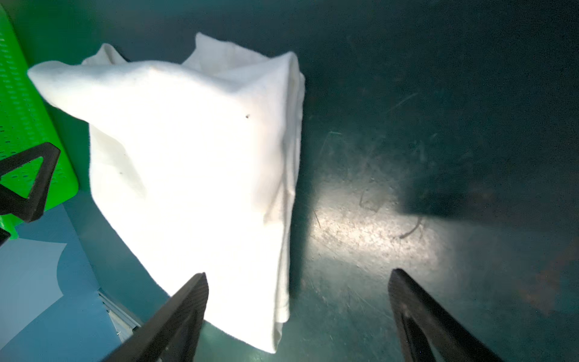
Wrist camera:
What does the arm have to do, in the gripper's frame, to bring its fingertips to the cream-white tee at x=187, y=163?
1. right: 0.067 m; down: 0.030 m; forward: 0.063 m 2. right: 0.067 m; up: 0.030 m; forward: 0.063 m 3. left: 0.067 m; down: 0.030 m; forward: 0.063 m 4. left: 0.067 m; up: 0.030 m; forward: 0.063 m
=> 4. left: 0.067 m; up: 0.030 m; forward: 0.063 m
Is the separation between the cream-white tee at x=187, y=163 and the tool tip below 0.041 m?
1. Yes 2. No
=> 2. No
